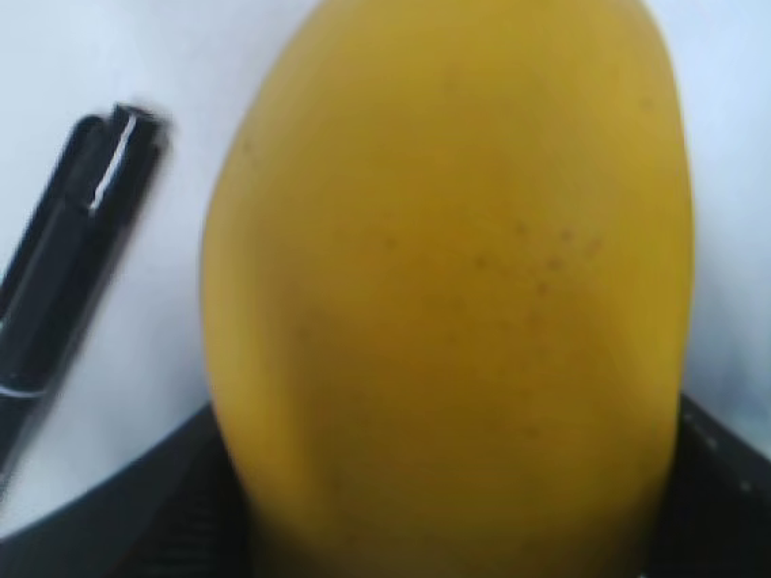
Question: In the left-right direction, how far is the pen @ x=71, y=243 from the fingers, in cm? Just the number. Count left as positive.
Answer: 6.0

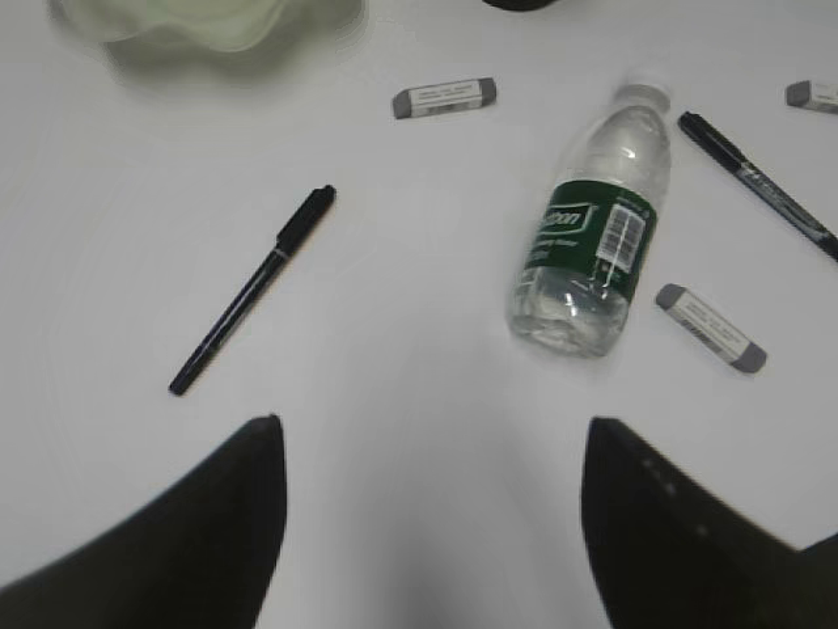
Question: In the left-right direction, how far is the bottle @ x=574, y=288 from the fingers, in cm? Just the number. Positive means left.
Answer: -7.2

